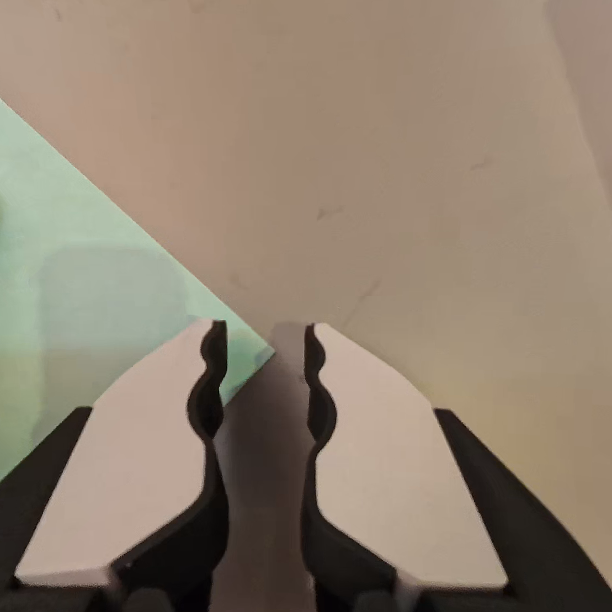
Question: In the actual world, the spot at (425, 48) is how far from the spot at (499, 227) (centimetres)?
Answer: 6.8 centimeters.

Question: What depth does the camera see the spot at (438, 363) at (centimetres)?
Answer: 15.3 centimeters.

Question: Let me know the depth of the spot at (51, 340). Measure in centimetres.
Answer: 14.7 centimeters.

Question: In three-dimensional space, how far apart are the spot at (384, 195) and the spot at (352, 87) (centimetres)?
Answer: 4.0 centimeters.

